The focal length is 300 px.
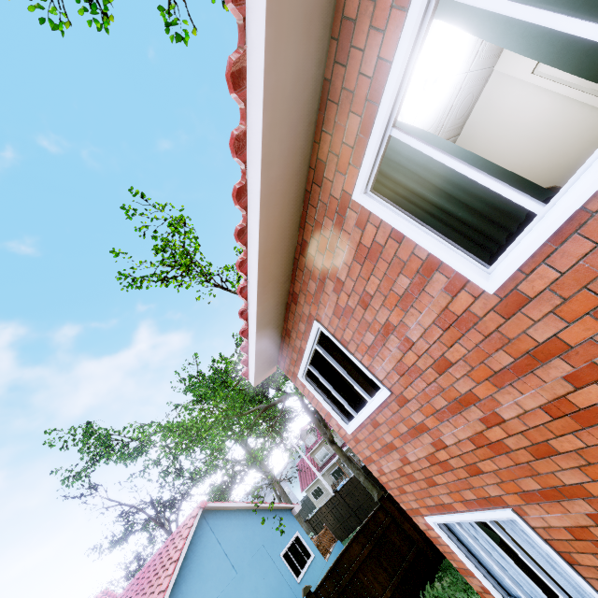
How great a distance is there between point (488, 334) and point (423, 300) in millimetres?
571

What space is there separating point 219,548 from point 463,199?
16.8 m

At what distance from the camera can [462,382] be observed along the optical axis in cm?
283

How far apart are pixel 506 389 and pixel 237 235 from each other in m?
3.02

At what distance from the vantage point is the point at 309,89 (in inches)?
93.9

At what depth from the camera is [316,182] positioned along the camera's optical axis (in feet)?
9.93

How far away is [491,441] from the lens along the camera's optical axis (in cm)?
292

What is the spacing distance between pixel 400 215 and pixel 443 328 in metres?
1.09

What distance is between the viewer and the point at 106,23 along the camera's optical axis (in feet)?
20.0

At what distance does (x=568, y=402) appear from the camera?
2178 mm

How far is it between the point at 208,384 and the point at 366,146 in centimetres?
2580

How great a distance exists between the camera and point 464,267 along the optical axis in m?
2.25

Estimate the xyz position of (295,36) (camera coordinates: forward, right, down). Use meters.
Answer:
(2.03, -0.02, -1.78)

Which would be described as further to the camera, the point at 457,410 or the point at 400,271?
the point at 457,410

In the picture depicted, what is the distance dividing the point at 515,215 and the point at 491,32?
1060mm

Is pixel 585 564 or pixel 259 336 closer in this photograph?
pixel 585 564

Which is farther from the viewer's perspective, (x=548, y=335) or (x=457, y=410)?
(x=457, y=410)

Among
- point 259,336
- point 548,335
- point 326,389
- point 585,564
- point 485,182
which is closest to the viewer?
point 485,182

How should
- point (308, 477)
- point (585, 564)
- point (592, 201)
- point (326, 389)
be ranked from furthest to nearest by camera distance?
point (308, 477), point (326, 389), point (585, 564), point (592, 201)

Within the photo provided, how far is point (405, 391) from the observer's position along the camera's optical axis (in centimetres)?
355

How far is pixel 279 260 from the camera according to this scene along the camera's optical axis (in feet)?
12.4

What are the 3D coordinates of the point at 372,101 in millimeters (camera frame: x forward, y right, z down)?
(2207, 541, -1459)

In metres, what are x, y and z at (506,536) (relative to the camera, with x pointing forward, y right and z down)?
(3.50, 2.43, 2.78)
